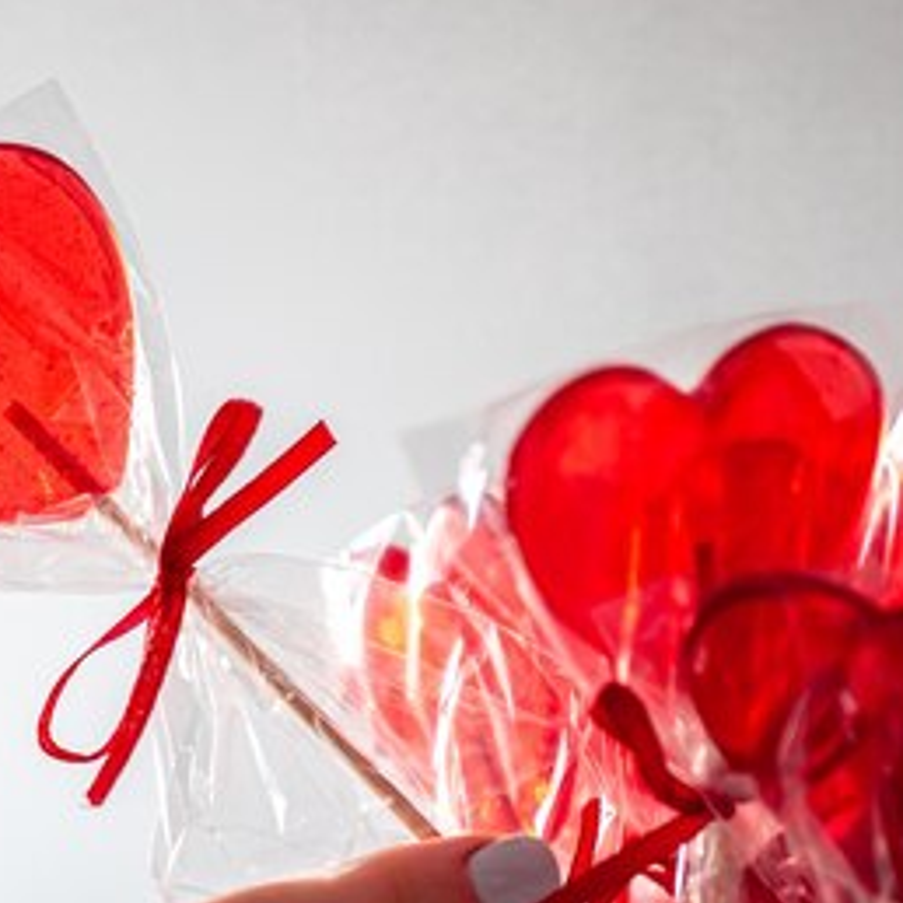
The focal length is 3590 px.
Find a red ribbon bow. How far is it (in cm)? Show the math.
Location: (173, 568)
Opposite edges: (71, 764), (250, 400)
Size in pixels = √((250 - 71)² + (764 - 400)²) = 406 px
Physical size ≈ 5.6 cm
Depth = focal length × physical size / size in pixels = 3590 × 5.6 / 406 = 49.5 cm
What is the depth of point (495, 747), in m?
0.481
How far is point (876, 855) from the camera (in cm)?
41.8
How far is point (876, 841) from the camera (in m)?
0.417
